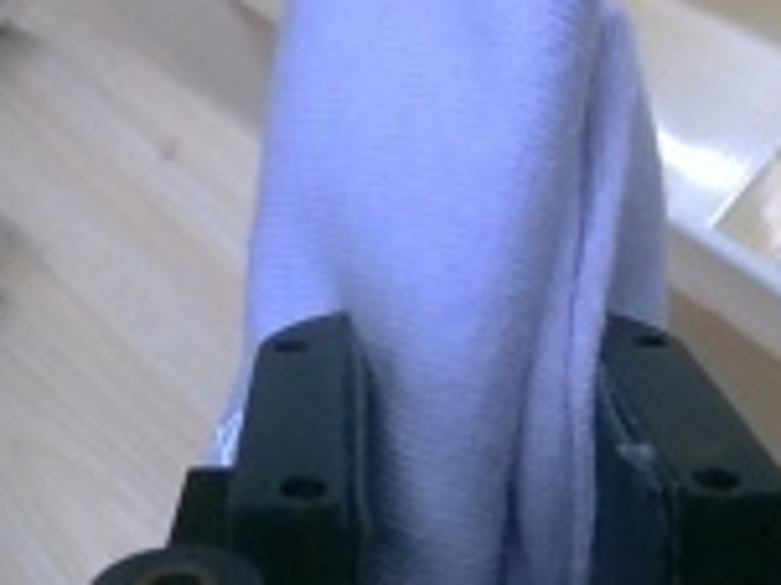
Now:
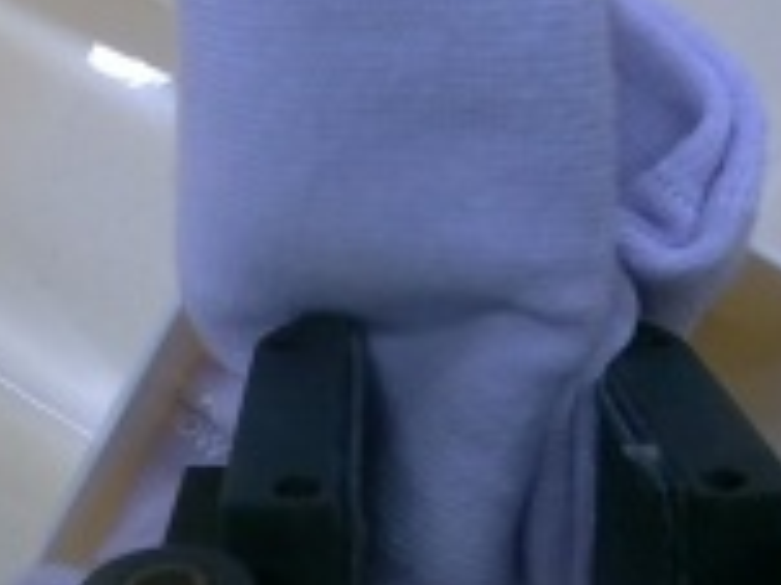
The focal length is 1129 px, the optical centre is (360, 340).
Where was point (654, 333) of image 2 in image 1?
on the gripper
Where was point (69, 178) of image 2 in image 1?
out of view
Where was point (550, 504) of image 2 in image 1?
moved
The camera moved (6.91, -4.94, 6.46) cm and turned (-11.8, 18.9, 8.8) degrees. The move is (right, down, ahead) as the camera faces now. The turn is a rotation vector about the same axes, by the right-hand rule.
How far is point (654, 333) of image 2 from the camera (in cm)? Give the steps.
Same point in image 1: it moves with the camera, so can't triangulate
Depth ≈ 9.2 cm
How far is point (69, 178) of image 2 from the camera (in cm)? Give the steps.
Same point in image 1: out of view, so can't triangulate
Depth ≈ 15.2 cm
